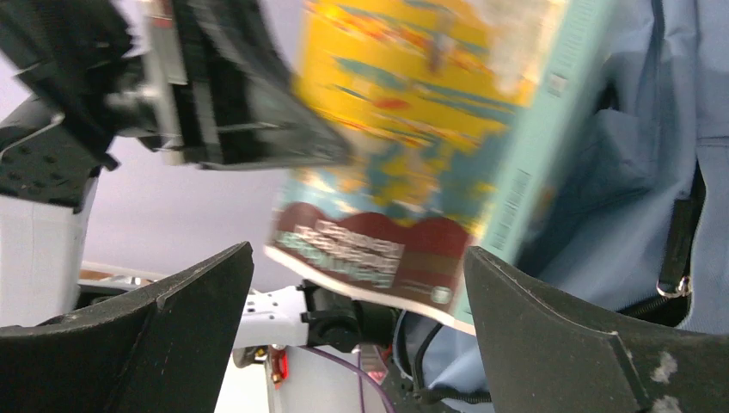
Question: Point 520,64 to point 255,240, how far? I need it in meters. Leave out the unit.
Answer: 0.661

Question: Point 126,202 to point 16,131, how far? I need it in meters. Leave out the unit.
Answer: 0.432

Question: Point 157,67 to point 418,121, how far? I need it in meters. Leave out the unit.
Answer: 0.145

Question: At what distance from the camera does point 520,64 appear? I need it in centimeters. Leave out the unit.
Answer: 19.0

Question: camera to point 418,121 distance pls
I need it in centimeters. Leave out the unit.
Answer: 20.0

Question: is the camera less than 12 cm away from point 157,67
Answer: No

